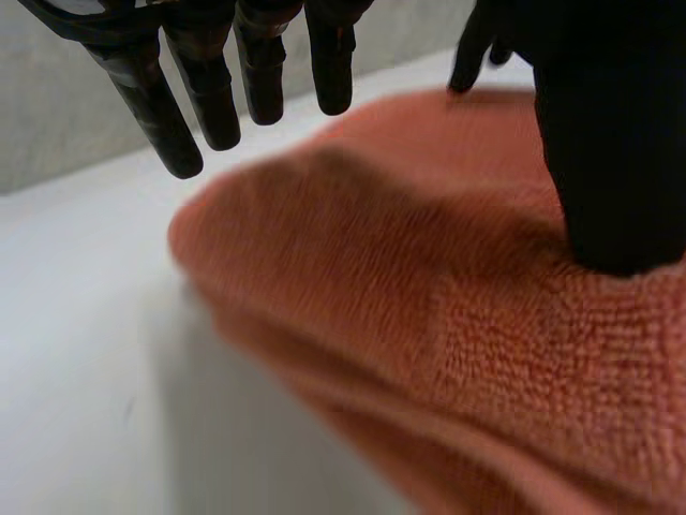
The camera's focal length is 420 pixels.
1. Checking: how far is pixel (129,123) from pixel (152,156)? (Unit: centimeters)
6.4 centimeters
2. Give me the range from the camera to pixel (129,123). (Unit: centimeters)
57.6 centimeters
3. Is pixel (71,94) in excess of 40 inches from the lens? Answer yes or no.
no
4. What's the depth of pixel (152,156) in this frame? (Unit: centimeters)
56.1 centimeters
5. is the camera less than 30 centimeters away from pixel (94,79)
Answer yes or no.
no
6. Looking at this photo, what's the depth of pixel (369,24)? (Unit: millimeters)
706 millimeters
